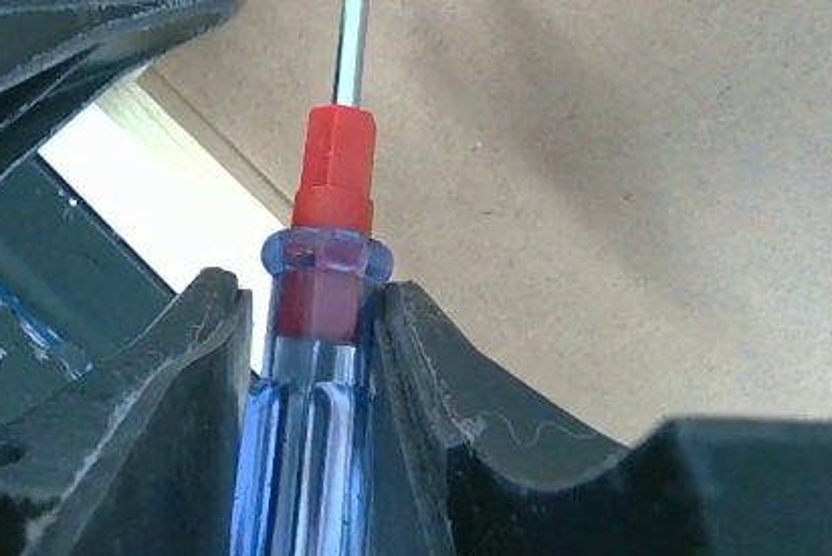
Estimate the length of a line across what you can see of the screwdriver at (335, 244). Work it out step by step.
Real size: about 1.8 cm
Opposite edges: (269, 239), (387, 249)
Apparent size = sqrt((387 - 269)^2 + (249 - 239)^2) = 118 px
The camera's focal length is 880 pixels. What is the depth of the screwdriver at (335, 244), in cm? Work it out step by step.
Depth = focal length * real size / apparent size = 880 * 1.8 / 118 = 13.4 cm
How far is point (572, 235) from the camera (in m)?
0.208
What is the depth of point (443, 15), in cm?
18.9
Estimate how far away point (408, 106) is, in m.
0.204
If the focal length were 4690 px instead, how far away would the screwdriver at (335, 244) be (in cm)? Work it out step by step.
Depth = focal length * real size / apparent size = 4690 * 1.8 / 118 = 71.5 cm
